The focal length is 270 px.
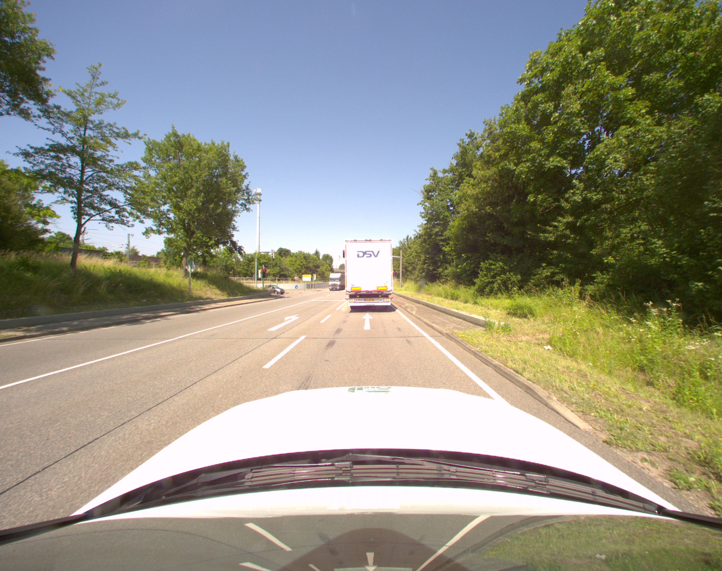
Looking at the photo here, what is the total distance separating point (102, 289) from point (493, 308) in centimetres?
1968

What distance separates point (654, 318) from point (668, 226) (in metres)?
2.20

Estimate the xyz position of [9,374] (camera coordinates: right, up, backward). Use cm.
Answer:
(-646, -161, -489)

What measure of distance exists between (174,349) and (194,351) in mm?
795

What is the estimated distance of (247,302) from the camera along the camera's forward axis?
76.0 ft

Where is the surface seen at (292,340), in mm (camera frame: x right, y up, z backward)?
(-2089, -1570, -7617)

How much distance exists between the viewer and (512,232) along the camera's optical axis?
12.1 metres

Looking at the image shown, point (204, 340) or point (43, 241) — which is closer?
point (204, 340)

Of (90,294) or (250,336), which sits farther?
(90,294)

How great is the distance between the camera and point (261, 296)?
95.0 ft

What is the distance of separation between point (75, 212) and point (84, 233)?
4.81ft

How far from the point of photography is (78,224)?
13831mm

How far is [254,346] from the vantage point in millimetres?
6854

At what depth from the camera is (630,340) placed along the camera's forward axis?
5858mm

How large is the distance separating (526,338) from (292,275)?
227 ft

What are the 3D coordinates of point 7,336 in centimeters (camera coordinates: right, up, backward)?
(-1004, -145, -758)

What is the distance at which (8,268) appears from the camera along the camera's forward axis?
40.4ft

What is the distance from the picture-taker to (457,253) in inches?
891

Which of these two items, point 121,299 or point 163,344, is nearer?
point 163,344

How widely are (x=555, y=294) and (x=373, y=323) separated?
673cm

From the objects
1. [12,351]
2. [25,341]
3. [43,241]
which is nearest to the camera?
[12,351]

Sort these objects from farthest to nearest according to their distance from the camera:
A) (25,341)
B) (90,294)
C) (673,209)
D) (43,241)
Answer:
(43,241)
(90,294)
(25,341)
(673,209)

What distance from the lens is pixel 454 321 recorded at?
10.3 metres
